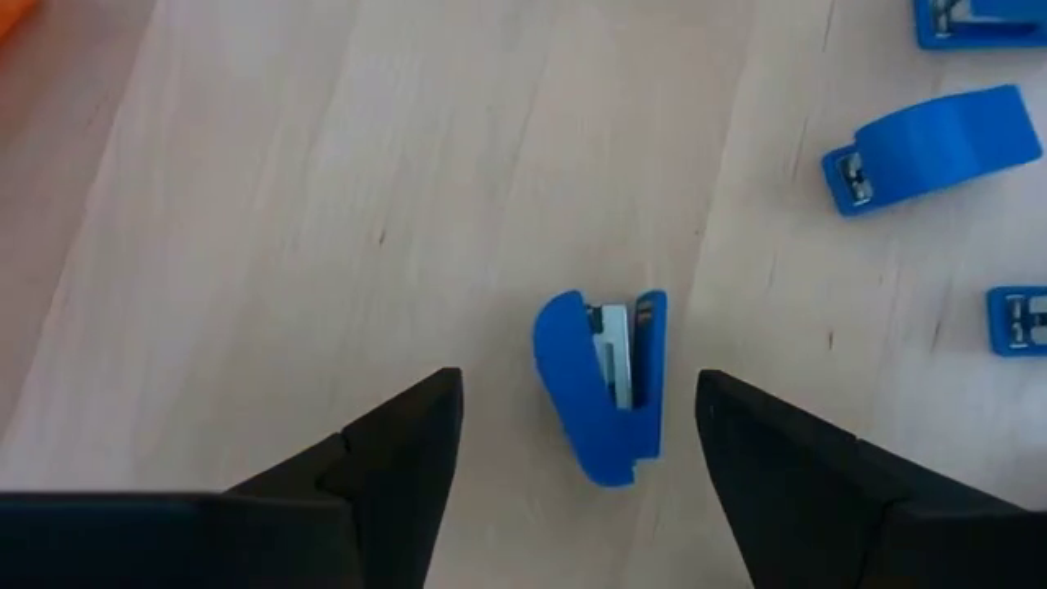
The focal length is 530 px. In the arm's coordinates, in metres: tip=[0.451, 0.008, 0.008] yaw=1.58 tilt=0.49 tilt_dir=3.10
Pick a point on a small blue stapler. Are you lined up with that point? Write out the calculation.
Small blue stapler: at (606, 385)
Going straight down, the gripper lands at: (577, 391)
Error right in the image ≈ 0.005 m
Error up in the image ≈ 0.002 m
Image right, in the arm's axes = (cos(yaw), sin(yaw)) = (cos(1.58), sin(1.58)) = (-0.009, 1.000)
Image up, in the arm's axes = (-sin(yaw), cos(yaw)) = (-1.000, -0.009)
Move = error right × image right + error up × image up = 0.005 × (-0.009, 1.000) + 0.002 × (-1.000, -0.009) = (-0.002, 0.005) m
Target = tip + move = (0.451, 0.008) + (-0.002, 0.005) = (0.449, 0.013) m
Length of the move = √((-0.002)² + 0.005²) = 0.005 m
Lined up (within 0.02 m)? 0.005 < 0.02, so yes
